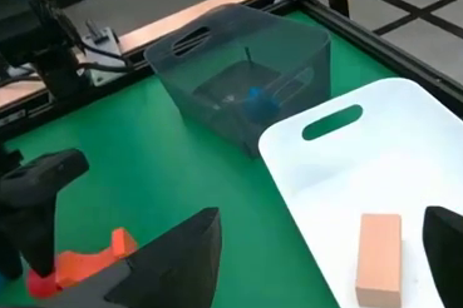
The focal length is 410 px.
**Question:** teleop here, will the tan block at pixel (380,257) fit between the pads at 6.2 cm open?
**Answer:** yes

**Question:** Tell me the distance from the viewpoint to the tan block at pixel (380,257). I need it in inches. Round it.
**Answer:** It's about 11 in away.

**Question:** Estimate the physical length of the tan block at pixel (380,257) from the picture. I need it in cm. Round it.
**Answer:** Best guess, 7 cm.

